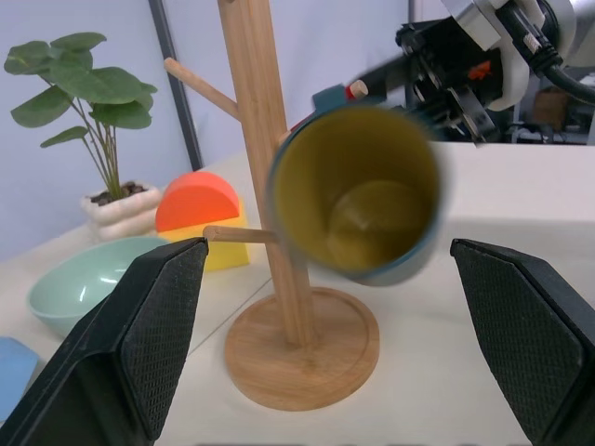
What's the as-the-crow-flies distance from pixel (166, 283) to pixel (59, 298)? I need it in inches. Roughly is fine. 13 in
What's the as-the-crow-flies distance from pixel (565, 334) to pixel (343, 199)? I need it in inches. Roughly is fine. 6 in
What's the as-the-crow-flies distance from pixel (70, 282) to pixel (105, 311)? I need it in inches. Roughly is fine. 14 in
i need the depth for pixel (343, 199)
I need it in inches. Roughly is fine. 8 in
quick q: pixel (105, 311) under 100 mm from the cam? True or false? True
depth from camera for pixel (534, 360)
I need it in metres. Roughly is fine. 0.07 m
